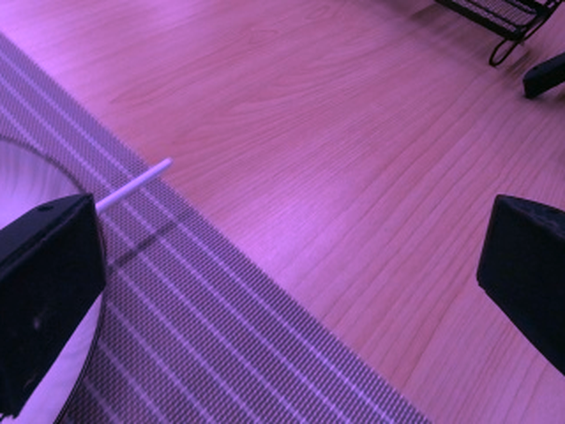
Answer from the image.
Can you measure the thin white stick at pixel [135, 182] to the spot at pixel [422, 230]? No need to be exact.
~16 centimeters

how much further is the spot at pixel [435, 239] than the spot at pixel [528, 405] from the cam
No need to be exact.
~5 centimeters

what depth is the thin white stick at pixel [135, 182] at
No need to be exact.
~19 centimeters

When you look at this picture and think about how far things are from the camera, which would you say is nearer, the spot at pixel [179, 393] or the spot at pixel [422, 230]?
the spot at pixel [179, 393]

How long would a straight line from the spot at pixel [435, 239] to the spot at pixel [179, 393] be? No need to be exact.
~16 centimeters

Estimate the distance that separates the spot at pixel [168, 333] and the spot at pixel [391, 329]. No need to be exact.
~10 centimeters

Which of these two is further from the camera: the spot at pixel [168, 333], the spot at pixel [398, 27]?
the spot at pixel [398, 27]

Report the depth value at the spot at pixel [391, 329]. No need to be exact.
~19 centimeters

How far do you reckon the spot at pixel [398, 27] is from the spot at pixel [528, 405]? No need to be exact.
~32 centimeters

